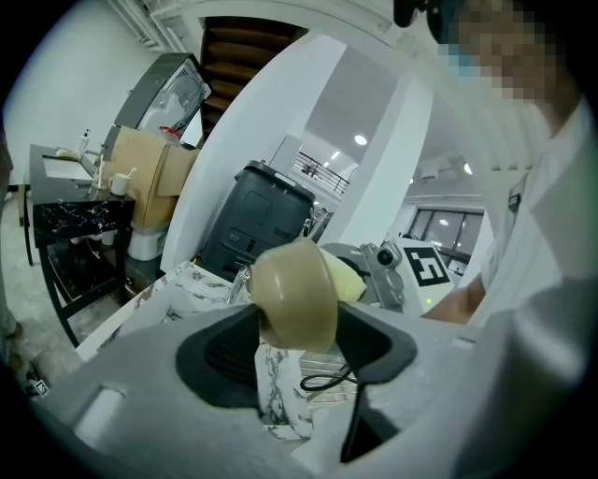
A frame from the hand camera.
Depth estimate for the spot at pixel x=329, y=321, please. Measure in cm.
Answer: approx. 8.3cm
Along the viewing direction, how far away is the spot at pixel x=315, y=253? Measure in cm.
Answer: approx. 9.4cm
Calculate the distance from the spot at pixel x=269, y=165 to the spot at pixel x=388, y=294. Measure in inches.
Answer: approx. 87.0in
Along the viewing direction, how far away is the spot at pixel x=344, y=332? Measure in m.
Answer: approx. 0.076m
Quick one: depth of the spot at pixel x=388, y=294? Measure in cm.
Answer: approx. 12.8cm
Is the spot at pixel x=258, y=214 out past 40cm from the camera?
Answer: yes
